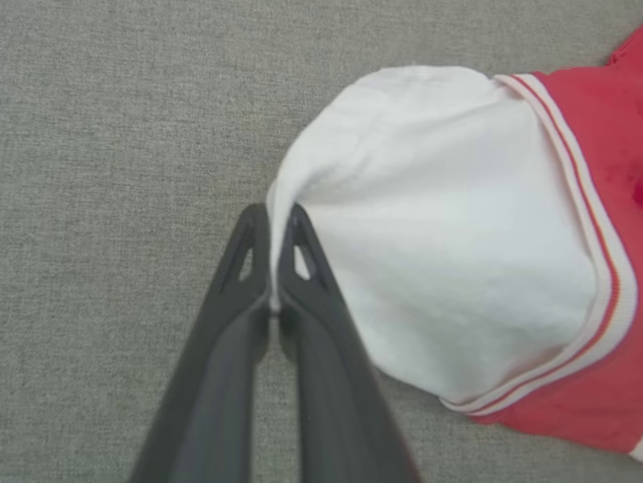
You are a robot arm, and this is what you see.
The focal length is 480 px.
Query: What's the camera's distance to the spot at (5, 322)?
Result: 0.153 m
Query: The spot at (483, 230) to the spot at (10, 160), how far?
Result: 0.166 m
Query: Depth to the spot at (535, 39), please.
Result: 0.252 m
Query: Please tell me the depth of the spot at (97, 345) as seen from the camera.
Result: 0.161 m
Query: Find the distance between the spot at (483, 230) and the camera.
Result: 0.149 m
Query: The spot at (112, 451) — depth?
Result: 0.158 m
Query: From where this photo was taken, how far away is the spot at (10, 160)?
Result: 0.163 m
